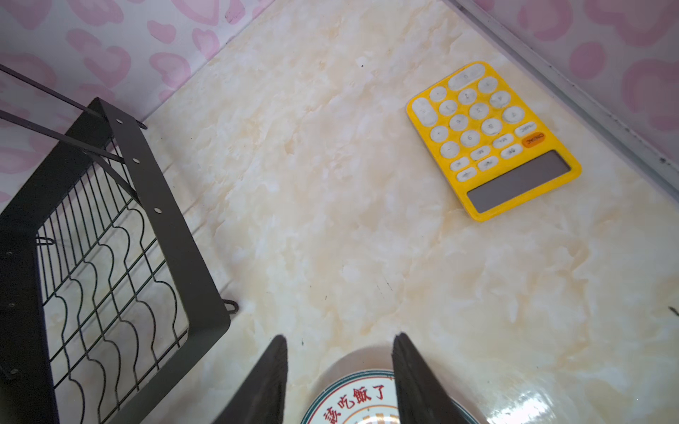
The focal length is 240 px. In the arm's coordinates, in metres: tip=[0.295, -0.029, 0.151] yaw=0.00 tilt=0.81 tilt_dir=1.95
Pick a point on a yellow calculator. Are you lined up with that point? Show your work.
Yellow calculator: at (492, 140)
Where the gripper would land if it went straight down: (390, 311)
Offset right in the picture ≈ 0.102 m
Offset up in the picture ≈ 0.138 m
Picture right, in the arm's axes = (cos(yaw), sin(yaw)) = (cos(0.00), sin(0.00)) = (1.000, 0.000)
Picture up, in the arm's axes = (-sin(yaw), cos(yaw)) = (0.000, 1.000)
Move = offset right × picture right + offset up × picture up = 0.102 × (1.000, 0.000) + 0.138 × (0.000, 1.000) = (0.102, 0.138) m
Goal = tip + move = (0.295, -0.029) + (0.102, 0.138) = (0.397, 0.109) m
Distance to move = √(0.102² + 0.138²) = 0.172 m
Lined up (within 0.02 m)? 0.172 ≥ 0.02, so no
